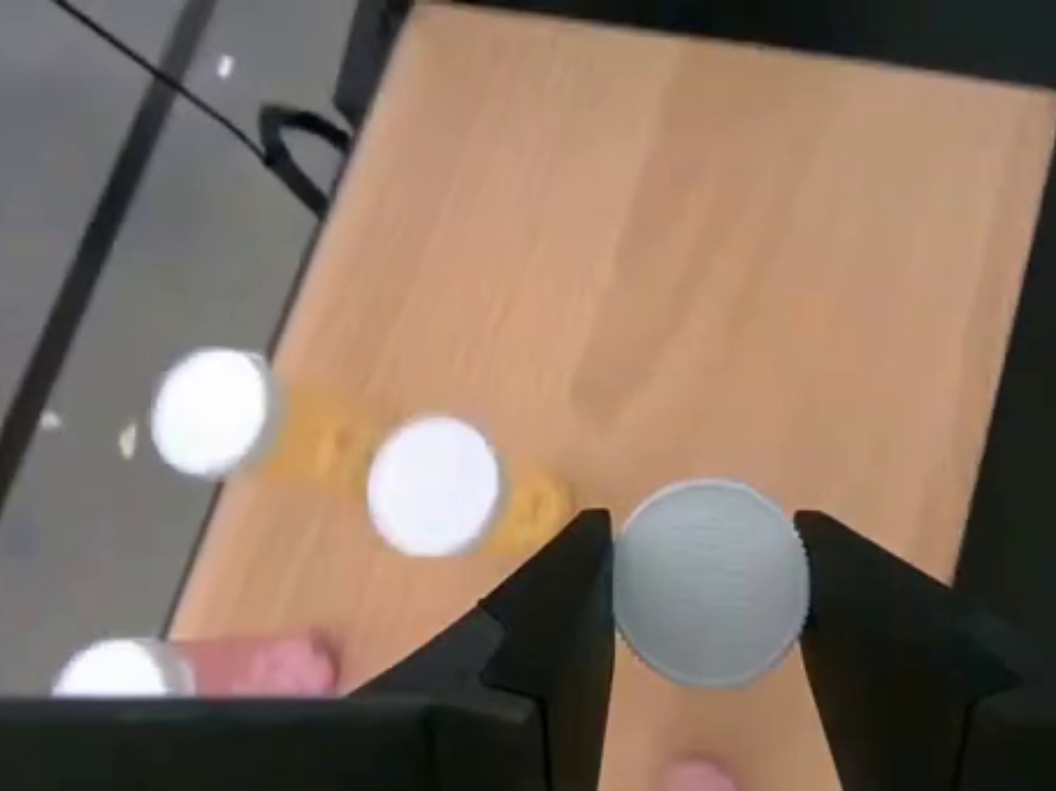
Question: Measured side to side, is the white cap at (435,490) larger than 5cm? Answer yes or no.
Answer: No

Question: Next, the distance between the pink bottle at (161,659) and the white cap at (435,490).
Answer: 6.3cm or so.

